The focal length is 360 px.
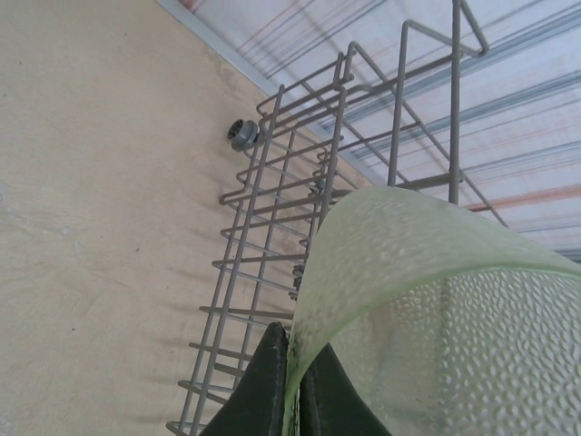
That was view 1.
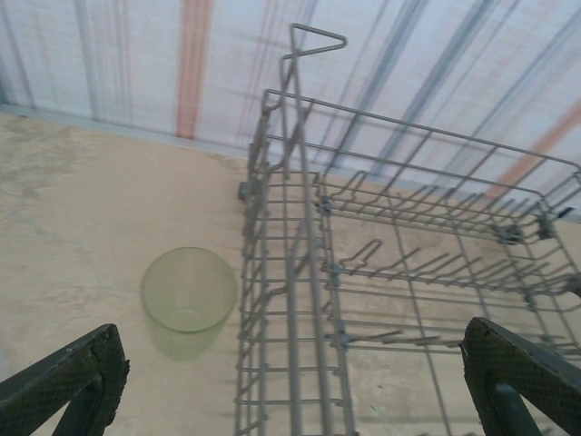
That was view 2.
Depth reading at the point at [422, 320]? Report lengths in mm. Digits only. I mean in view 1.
142
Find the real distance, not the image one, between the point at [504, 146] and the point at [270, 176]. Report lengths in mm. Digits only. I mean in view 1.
364
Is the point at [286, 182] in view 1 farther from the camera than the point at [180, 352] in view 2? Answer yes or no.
Yes
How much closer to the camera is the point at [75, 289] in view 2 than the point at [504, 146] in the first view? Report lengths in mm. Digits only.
148
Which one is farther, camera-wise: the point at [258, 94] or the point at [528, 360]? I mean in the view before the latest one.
point at [258, 94]
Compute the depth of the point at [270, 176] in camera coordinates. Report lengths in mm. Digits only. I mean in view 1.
425
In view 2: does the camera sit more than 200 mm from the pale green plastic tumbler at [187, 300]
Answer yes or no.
Yes
